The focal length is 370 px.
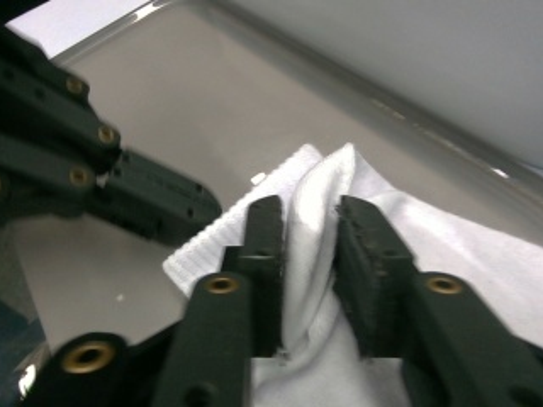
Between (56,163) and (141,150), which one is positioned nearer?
(56,163)

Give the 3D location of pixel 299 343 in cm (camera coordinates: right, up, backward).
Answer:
(0.7, -3.3, -8.7)

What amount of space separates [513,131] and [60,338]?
0.185 metres

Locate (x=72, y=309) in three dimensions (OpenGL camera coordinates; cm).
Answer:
(-8.2, -4.3, -15.1)

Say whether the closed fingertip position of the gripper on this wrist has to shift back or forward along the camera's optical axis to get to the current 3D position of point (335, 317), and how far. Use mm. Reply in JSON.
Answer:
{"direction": "back", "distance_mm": 22}

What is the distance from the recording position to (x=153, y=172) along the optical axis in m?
0.130

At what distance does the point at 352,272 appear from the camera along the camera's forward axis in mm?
80

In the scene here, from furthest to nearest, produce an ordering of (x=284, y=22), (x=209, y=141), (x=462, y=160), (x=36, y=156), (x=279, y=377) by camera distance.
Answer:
(x=284, y=22), (x=209, y=141), (x=462, y=160), (x=36, y=156), (x=279, y=377)

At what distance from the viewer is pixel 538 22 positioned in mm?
99

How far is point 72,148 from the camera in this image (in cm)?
12.9

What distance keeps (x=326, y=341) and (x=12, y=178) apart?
98mm

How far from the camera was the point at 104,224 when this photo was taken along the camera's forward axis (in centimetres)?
17.2

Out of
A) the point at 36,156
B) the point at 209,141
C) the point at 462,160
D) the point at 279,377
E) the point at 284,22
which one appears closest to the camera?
the point at 279,377

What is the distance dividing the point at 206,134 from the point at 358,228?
12.8cm

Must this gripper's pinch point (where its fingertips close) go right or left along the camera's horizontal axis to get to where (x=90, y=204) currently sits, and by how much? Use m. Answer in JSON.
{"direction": "left", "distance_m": 0.068}

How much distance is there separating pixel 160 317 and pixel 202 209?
1.76 inches

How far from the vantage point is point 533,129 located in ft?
0.411

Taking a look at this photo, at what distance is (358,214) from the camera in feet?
0.292

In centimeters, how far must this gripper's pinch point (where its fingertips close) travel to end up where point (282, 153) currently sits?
6.8

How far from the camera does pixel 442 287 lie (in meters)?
0.068

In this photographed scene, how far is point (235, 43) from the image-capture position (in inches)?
9.07

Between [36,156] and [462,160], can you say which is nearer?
[36,156]

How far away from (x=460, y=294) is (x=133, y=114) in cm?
19.9

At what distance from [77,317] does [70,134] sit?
74mm

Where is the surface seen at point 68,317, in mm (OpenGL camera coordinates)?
(-82, -46, -149)

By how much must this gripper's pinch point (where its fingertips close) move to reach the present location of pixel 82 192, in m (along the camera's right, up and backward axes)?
(-0.068, 0.010, 0.000)
